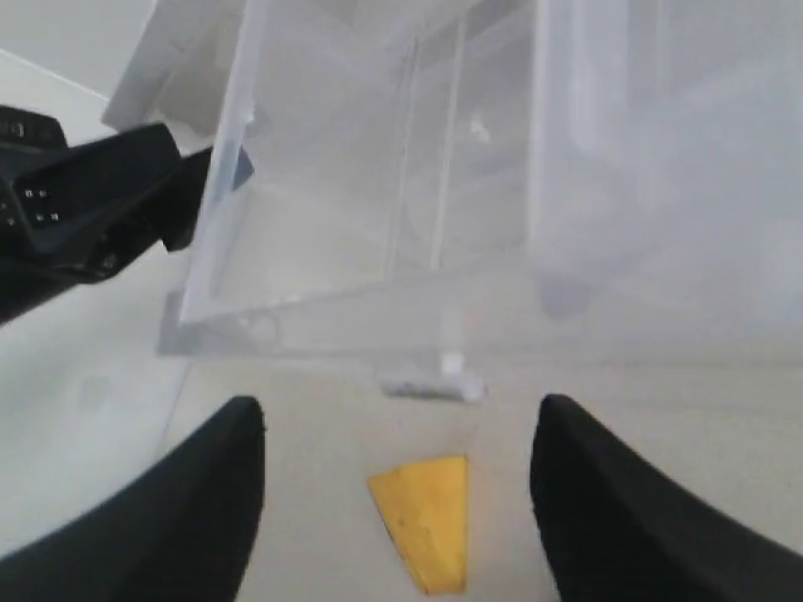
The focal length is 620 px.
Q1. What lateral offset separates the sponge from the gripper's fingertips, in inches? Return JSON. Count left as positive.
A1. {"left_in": -0.7}

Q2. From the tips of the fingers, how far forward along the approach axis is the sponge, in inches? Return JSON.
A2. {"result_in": 6.0}

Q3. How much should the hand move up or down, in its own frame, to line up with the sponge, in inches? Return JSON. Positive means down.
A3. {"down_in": 6.1}

